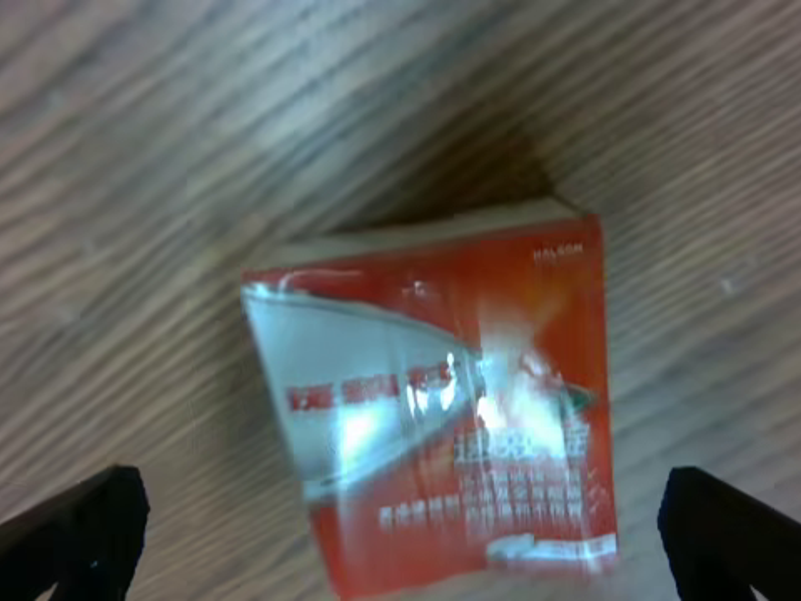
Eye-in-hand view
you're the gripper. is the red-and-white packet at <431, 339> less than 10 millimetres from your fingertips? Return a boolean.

False

